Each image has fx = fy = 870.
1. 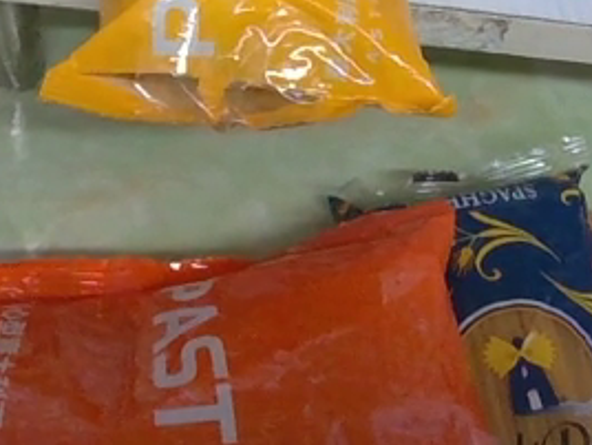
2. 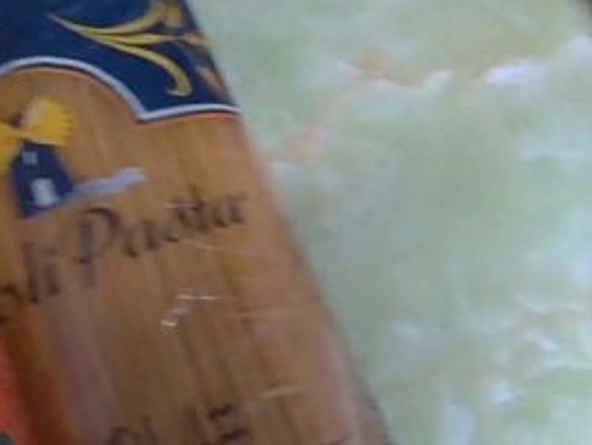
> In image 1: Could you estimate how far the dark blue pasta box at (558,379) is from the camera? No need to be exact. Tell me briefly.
The depth of the dark blue pasta box at (558,379) is 9 in.
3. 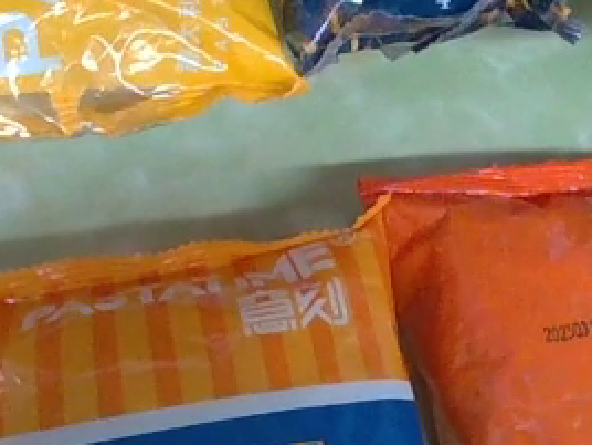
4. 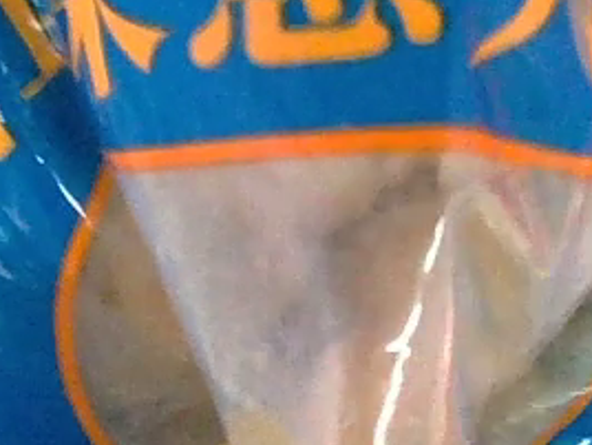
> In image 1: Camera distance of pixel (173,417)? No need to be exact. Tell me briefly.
Pixel (173,417) lies at roughly 7 in from the camera.
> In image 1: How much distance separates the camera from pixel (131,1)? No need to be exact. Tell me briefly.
The depth of pixel (131,1) is 8 in.
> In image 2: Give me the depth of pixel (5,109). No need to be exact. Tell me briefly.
In camera coordinates, pixel (5,109) has a depth of 7 in.
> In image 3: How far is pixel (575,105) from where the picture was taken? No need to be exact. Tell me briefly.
Pixel (575,105) has a depth from the camera of 12 in.
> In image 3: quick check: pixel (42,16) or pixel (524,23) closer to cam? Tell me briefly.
Pixel (42,16) and pixel (524,23) differ in depth, and the closer of them is pixel (42,16).
